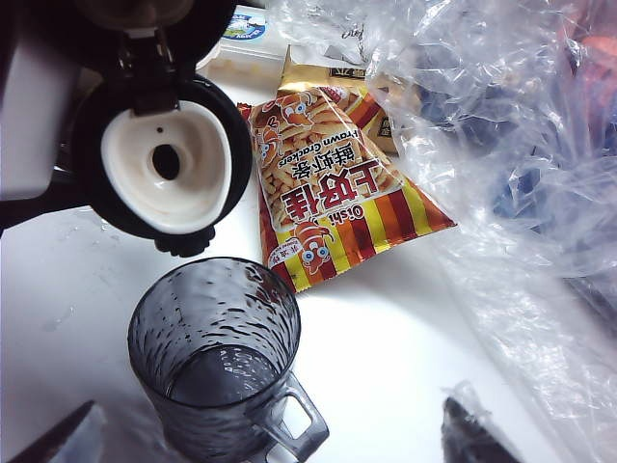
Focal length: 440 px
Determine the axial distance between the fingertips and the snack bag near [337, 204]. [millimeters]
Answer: About 223 millimeters
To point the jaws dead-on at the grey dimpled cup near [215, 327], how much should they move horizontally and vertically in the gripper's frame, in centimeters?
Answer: Left by 5.4 centimeters and down by 11.0 centimeters
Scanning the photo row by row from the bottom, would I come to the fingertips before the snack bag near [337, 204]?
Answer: Yes
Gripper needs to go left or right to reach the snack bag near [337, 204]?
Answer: Right
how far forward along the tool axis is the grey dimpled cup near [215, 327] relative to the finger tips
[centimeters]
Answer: About 13.5 centimeters
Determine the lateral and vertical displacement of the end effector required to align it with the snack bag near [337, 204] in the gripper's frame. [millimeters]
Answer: Right by 22 millimeters and down by 71 millimeters
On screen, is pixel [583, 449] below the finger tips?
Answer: Yes
